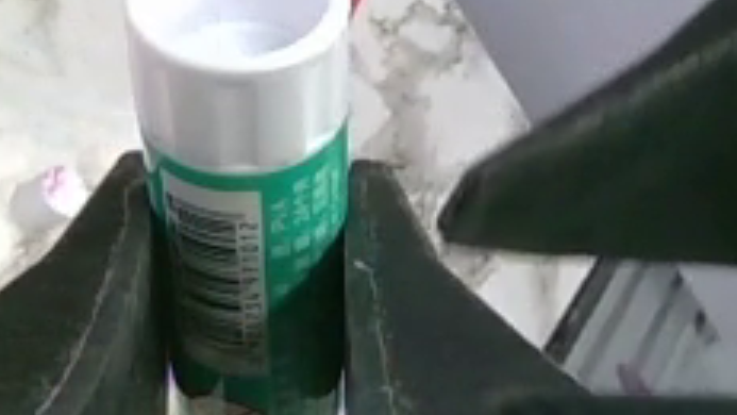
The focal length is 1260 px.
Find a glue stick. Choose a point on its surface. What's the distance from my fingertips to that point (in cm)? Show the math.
Where the fingertips would meet: at (263, 187), depth ≈ 14.9 cm
Glue stick: at (234, 11), depth ≈ 11.0 cm
Forward = object depth − fingertip depth = 11.0 − 14.9 = -3.9 cm
Right of the fingertips ≈ -0.1 cm
Down from the fingertips ≈ -2.0 cm
Total distance = √(forward² + right² + down²) = √((-3.9)² + (-0.1)² + (-2.0)²) = 4.4 cm
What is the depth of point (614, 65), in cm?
77.7
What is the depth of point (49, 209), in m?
0.480
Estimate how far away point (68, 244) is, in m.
0.112
